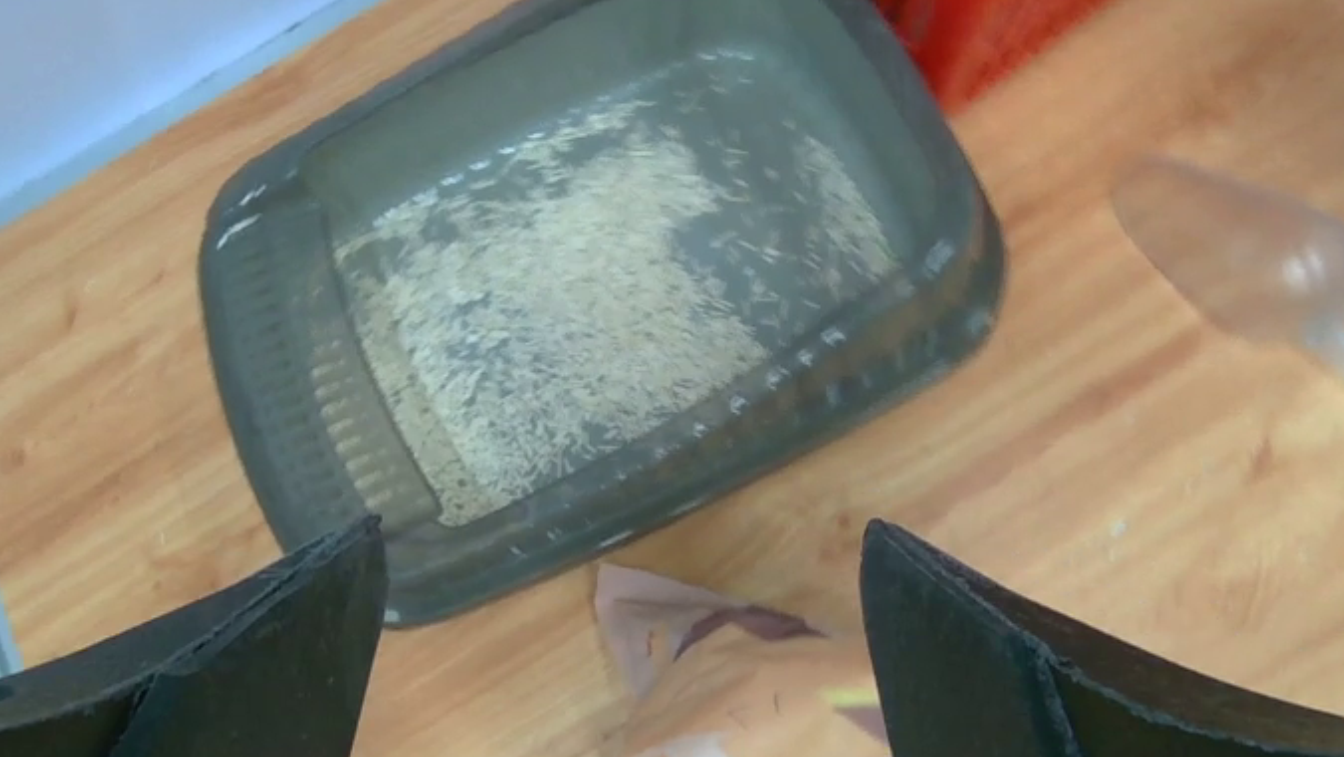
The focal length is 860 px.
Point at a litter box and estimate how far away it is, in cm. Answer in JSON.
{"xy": [616, 257], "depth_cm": 46.6}
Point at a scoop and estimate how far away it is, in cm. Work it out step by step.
Position in the image: (1255, 253)
Endpoints: (1275, 340), (1342, 222)
Apparent size = sqrt((1342 - 1275)**2 + (340 - 222)**2) = 136 px
Real size ~ 6.0 cm
Depth = focal length * real size / apparent size = 860 * 6.0 / 136 = 37.9 cm
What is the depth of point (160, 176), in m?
0.533
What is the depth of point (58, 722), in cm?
6.4
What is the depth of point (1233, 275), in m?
0.411
